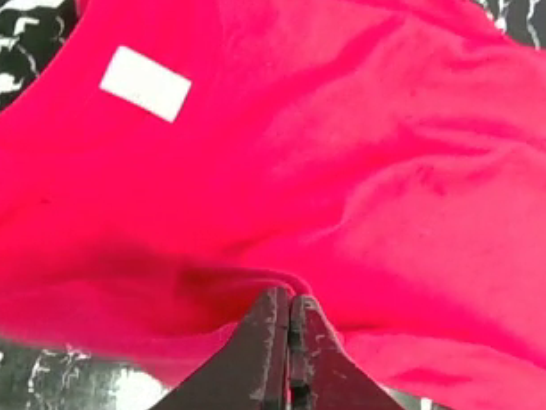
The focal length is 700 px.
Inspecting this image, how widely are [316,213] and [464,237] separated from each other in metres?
0.112

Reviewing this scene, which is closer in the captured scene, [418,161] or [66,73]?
[66,73]

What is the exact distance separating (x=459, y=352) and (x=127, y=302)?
0.673 feet

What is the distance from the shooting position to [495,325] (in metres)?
0.446

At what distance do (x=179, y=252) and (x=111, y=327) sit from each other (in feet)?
0.171

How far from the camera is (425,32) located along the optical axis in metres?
0.456

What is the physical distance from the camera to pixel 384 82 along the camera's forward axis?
43.9cm

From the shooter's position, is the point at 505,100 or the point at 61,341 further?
the point at 505,100

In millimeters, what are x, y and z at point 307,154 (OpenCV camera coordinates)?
(21, -30, 411)

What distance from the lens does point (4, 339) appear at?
34.2 cm

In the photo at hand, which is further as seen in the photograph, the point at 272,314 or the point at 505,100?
the point at 505,100

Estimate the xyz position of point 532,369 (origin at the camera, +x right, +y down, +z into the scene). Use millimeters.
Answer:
(170, 108, 447)

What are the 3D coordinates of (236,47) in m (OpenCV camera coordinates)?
(-0.021, -0.092, 0.407)

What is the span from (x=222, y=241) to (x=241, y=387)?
29.2 centimetres

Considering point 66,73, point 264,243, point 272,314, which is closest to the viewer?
point 272,314

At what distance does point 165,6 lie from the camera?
15.48 inches

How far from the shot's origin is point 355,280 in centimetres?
41.1

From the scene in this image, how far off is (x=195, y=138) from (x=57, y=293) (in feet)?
0.362

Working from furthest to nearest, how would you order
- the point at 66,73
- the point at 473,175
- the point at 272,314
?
1. the point at 473,175
2. the point at 66,73
3. the point at 272,314

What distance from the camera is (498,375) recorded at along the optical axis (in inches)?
17.11

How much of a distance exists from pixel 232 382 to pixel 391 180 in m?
0.347

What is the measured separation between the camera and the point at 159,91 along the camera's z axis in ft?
1.262

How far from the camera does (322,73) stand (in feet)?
1.394
